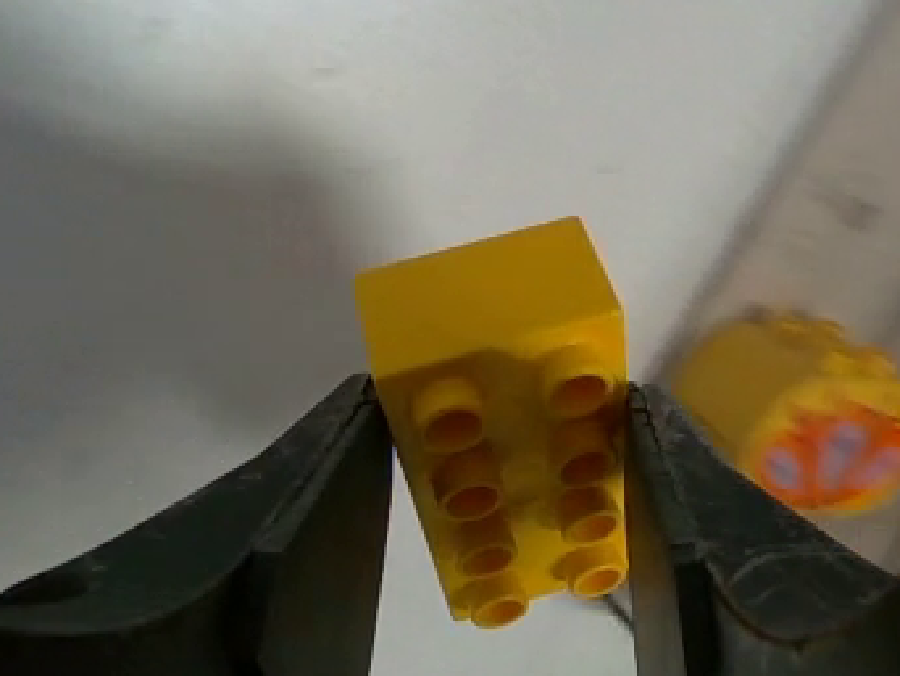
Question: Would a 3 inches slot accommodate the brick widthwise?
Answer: yes

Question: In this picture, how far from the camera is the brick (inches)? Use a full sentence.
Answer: The distance from the camera to the brick is 5.2 inches.

